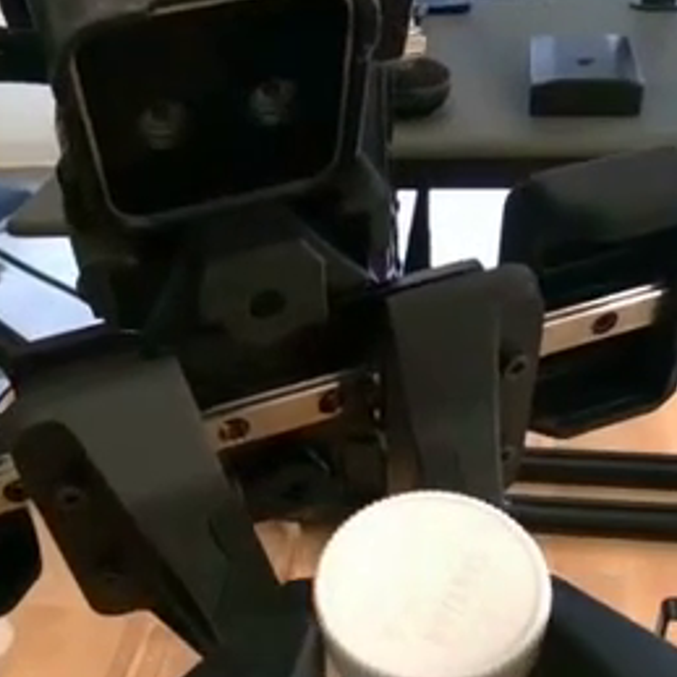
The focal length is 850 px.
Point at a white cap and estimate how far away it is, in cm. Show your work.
Location: (432, 581)
Opposite edges: (317, 603), (550, 603)
Span in pixels = 550 − 317 = 233 px
True span ≈ 2.5 cm
Distance = focal length × true span / span in pixels = 850 × 2.5 / 233 = 9.1 cm
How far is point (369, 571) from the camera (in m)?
0.094
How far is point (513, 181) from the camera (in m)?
0.839
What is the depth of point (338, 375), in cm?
15.6
